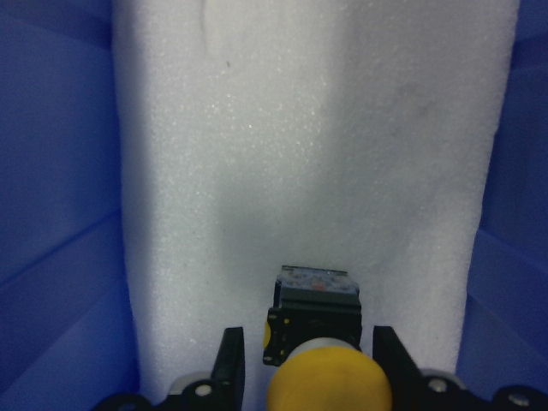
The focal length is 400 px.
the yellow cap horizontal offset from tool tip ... right by 4 mm
